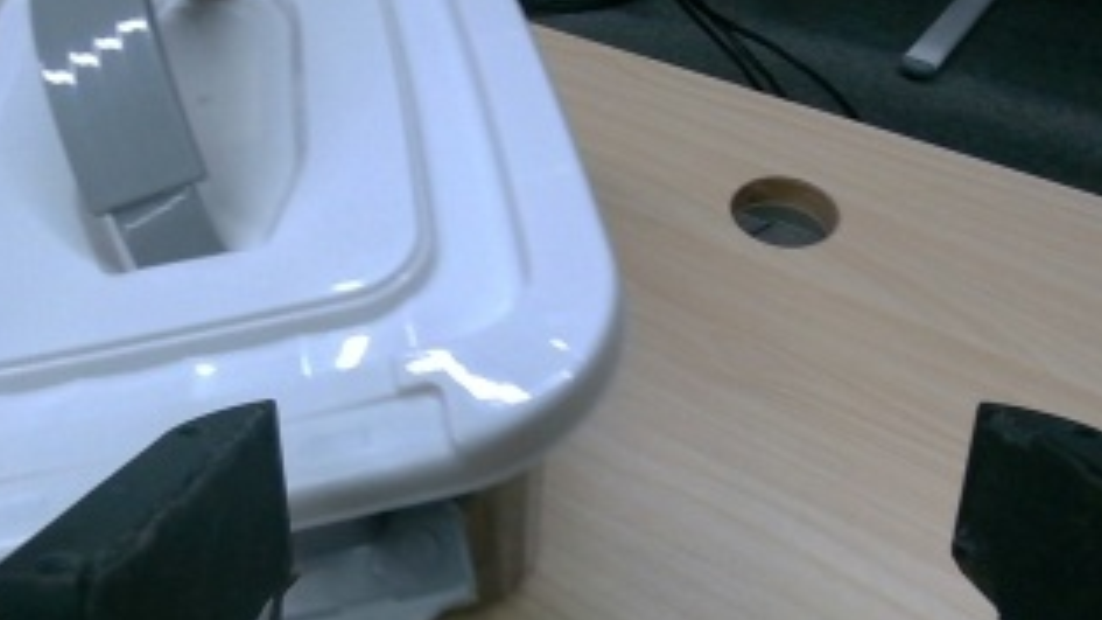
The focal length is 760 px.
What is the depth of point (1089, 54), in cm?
154.9
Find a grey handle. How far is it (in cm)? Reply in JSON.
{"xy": [117, 120], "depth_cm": 15.0}
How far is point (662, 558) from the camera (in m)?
0.253
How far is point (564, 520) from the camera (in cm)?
26.3
